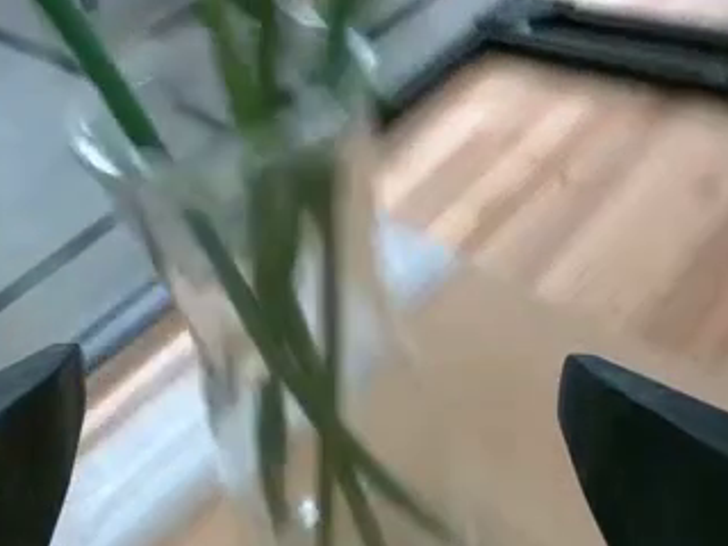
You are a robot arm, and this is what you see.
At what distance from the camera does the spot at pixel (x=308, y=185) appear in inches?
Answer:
4
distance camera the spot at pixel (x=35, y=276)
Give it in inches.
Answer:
76
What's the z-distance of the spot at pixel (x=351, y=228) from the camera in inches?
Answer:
5
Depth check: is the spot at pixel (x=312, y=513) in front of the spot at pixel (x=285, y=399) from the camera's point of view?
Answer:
No
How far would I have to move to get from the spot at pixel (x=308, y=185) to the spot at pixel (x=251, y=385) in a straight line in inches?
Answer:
2
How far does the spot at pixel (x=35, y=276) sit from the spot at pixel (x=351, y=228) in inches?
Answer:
80
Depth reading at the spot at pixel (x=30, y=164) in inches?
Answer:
93
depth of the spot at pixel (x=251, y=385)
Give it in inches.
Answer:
5
